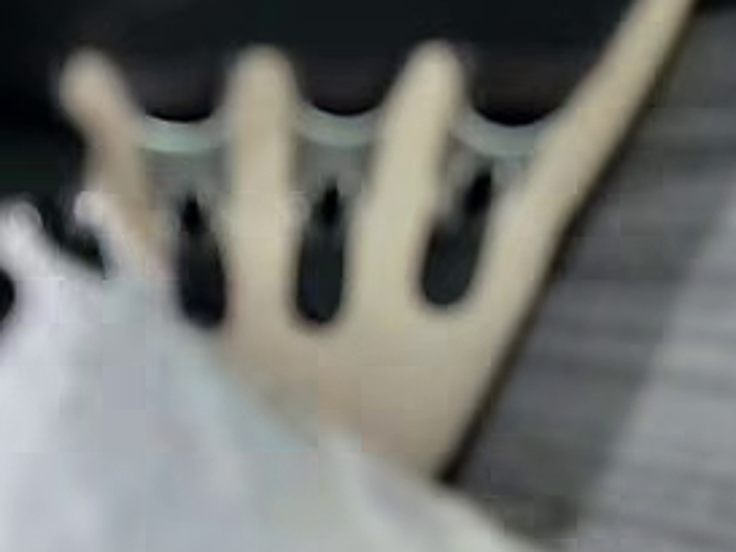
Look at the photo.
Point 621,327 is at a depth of 426 mm.
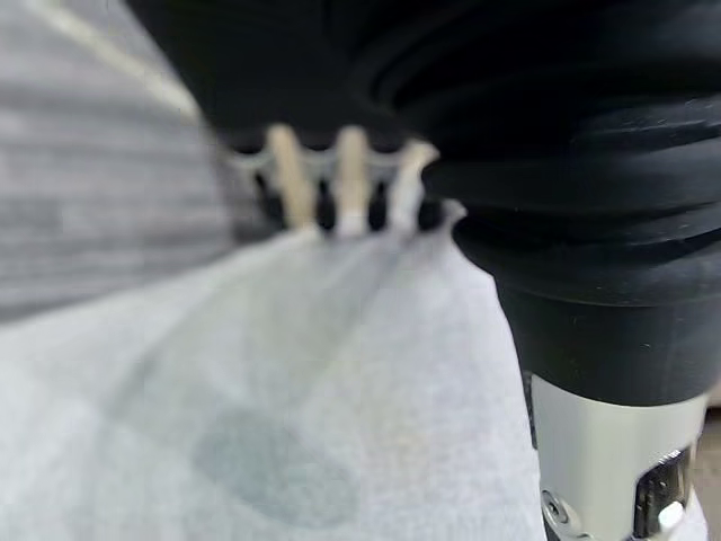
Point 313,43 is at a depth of 64 mm.
